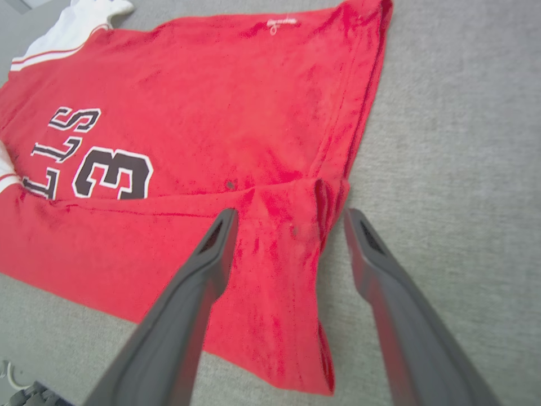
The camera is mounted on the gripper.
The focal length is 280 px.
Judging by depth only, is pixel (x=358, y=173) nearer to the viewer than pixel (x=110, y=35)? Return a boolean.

true

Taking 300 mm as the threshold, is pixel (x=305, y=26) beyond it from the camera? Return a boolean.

false

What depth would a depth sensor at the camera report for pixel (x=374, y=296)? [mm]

approx. 76 mm

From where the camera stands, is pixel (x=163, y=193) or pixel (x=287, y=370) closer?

pixel (x=287, y=370)

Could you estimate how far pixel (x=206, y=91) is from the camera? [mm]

approx. 214 mm

